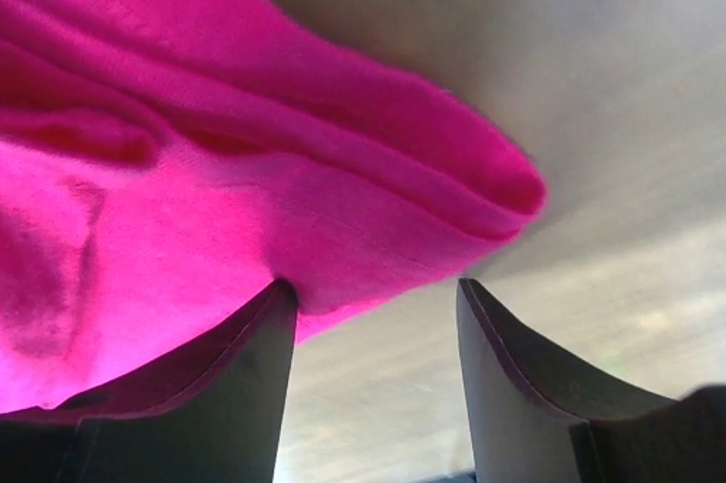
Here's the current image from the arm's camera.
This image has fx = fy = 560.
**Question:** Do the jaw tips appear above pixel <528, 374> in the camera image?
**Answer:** yes

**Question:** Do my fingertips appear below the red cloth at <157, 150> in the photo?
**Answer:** yes

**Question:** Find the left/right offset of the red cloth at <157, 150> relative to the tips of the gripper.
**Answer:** left by 3.9 cm

